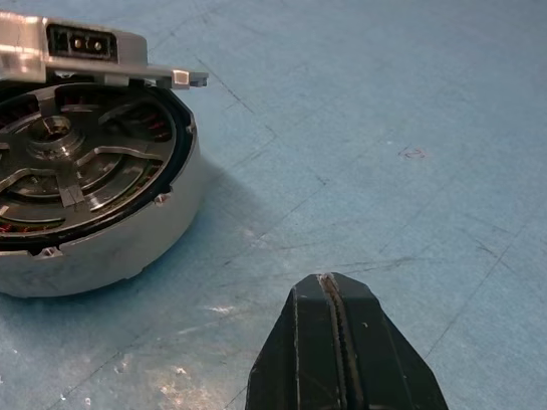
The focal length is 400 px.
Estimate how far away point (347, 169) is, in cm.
18.1
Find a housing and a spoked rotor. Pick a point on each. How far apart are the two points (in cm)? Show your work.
Housing: pixel (112, 241), depth ≈ 11.7 cm
Spoked rotor: pixel (57, 167), depth ≈ 13.1 cm
Difference across the image ≈ 3.5 cm
Depth difference = 13.1 - 11.7 = 1.4 cm
Straight-line distance = sqrt(difference across the image^2 + depth difference^2) = sqrt(3.5^2 + 1.4^2) = 3.8 cm
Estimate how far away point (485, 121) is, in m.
0.205
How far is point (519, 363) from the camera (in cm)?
13.2
